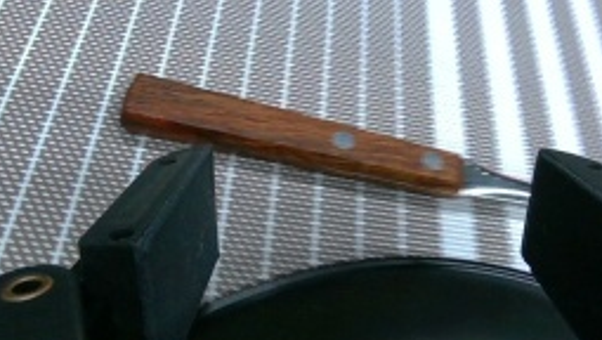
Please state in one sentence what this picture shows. The picture shows a utensil with a reddish-brown wooden handle lying on a striped, woven-looking grey surface, with the black jaws of a gripper in the foreground.
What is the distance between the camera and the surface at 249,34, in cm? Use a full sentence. Relative to the camera, the surface at 249,34 sits at a depth of 17.3 centimetres.
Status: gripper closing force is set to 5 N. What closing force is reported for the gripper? The reported gripper closing force is 5 N.
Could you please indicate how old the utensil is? The age of the utensil cannot be determined from the photo.
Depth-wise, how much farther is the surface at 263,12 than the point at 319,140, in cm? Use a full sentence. Relative to the point at 319,140, the surface at 263,12 is further back by 2.8 centimetres.
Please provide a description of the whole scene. A utensil with a wooden handle, two round metal rivets and a metal neck lies across a grey surface with pale stripes and a woven texture. Black gripper jaws appear at the left and right, and a dark object with a curved edge is visible at the bottom. The far end of the utensil is hidden behind the right jaw.
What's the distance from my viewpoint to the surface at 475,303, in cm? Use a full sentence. The surface at 475,303 lies at roughly 10.0 centimetres from the camera.
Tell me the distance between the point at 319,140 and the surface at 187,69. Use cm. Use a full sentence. A string stretched from the point at 319,140 to the surface at 187,69 would measure 4.8 centimetres.
